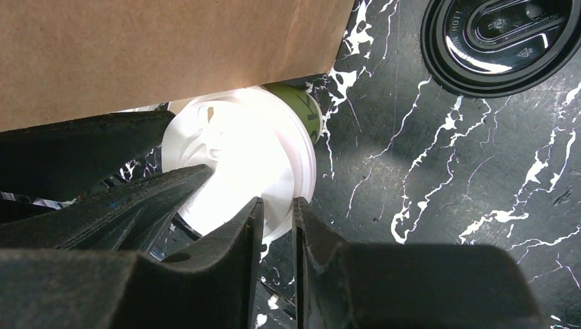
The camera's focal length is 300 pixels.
**Question:** Quick check: how far is the loose black lid located at (497, 41) from the point at (150, 156) in cm?
**Answer:** ~37.2 centimeters

**Question:** Measure the straight-line distance from the point at (431, 183) to the point at (195, 271). [cm]
**Answer:** ~23.1 centimeters

**Question:** Is the loose black lid located at (497, 41) out past 30 centimeters from the camera? True or false?
**Answer:** false

**Question:** Distance of the point at (431, 183) from camera < 60 centimeters? True or false?
**Answer:** true

**Question:** Determine whether the point at (223, 96) or the point at (195, 271) is closer to the camera.
**Answer:** the point at (195, 271)

**Question:** How far is the point at (331, 77) from me, looking through this camera in cm?
**Answer:** ~25.6 centimeters

